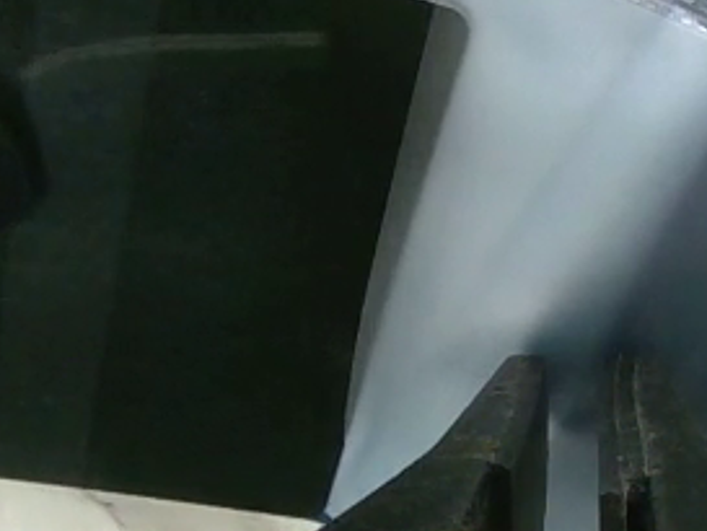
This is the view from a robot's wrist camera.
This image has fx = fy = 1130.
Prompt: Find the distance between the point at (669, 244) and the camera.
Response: approximately 13.4 centimeters

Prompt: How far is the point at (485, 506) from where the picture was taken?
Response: approximately 9.4 centimeters

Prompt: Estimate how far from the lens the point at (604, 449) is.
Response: approximately 12.5 centimeters

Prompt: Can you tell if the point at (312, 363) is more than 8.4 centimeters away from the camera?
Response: yes

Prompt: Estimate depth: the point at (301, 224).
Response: approximately 14.9 centimeters

